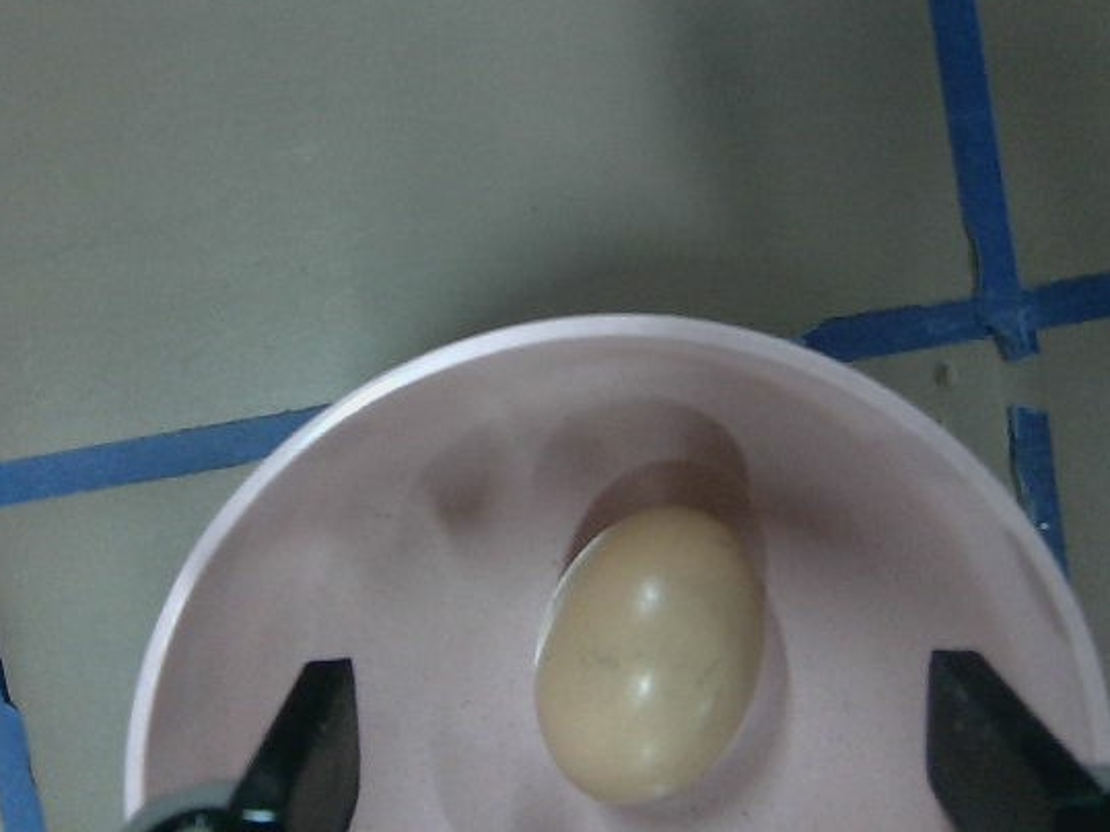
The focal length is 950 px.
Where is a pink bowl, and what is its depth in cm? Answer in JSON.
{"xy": [402, 538], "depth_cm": 19.9}
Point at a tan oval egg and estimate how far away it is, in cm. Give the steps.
Pixel: (649, 651)
Opposite edges: (549, 625), (754, 686)
Apparent size = sqrt((754 - 549)^2 + (686 - 625)^2) = 214 px
Actual size: about 4.1 cm
Distance = focal length * actual size / apparent size = 950 * 4.1 / 214 = 18.2 cm
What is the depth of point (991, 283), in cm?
20.9
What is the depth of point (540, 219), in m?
0.209
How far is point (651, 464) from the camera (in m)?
0.201
